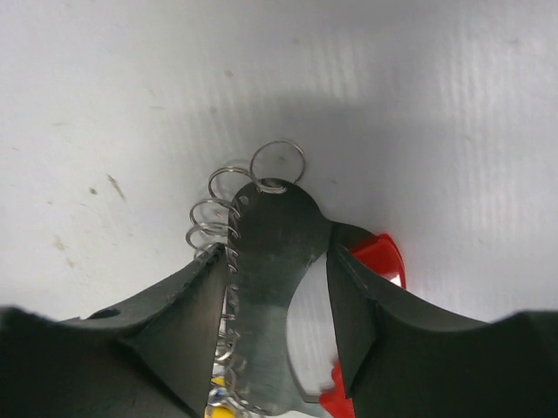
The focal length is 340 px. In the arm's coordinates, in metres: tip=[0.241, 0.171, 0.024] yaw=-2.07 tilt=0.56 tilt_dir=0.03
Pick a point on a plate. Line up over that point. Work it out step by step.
Plate: pixel (275, 226)
Going straight down, the gripper lands at: (280, 246)
Gap right in the image ≈ -0.003 m
Gap up in the image ≈ 0.010 m
Image right, in the arm's axes = (cos(yaw), sin(yaw)) = (cos(-2.07), sin(-2.07)) = (-0.479, -0.878)
Image up, in the arm's axes = (-sin(yaw), cos(yaw)) = (0.878, -0.479)
Move = gap right × image right + gap up × image up = -0.003 × (-0.479, -0.878) + 0.010 × (0.878, -0.479) = (0.010, -0.002) m
Goal = tip + move = (0.241, 0.171) + (0.010, -0.002) = (0.251, 0.169) m
Length of the move = √(0.010² + (-0.002)²) = 0.010 m
Already lined up (within 0.02 m)? 0.010 < 0.02, so yes
